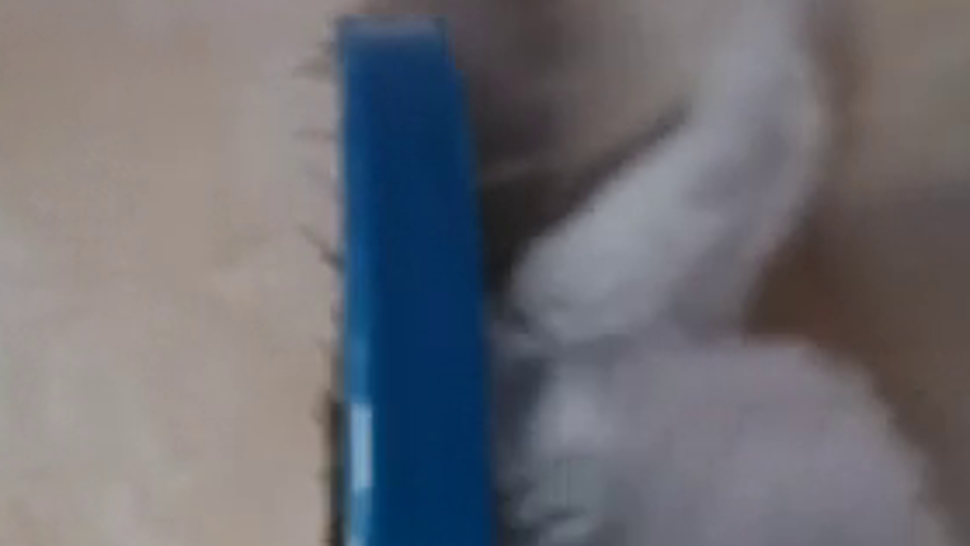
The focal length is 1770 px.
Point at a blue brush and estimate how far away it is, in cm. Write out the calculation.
Position in the image: (415, 332)
Endpoints: (346, 491), (492, 489)
Apparent size = sqrt((492 - 346)**2 + (491 - 489)**2) = 146 px
True size ~ 1.2 cm
Depth = focal length * true size / apparent size = 1770 * 1.2 / 146 = 14.5 cm
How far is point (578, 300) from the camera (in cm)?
15.4
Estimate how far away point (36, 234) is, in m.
0.224
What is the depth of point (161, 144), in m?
0.207
